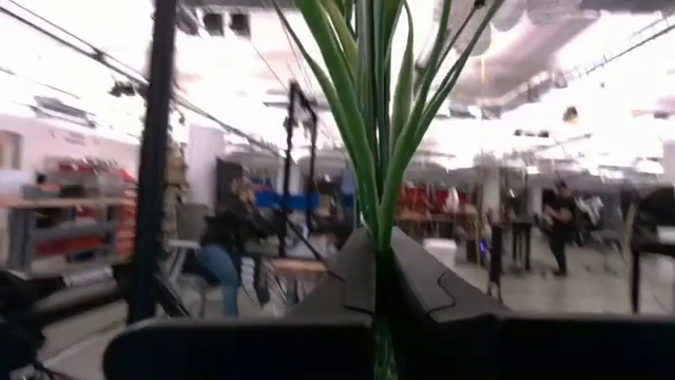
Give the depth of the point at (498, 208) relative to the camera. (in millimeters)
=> around 5130 mm
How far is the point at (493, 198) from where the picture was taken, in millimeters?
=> around 5136 mm
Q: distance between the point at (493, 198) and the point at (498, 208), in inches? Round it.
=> around 6 in
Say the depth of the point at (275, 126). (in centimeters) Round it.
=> around 509 cm
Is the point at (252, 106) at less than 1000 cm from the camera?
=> yes
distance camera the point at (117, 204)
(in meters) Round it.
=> around 4.38 m
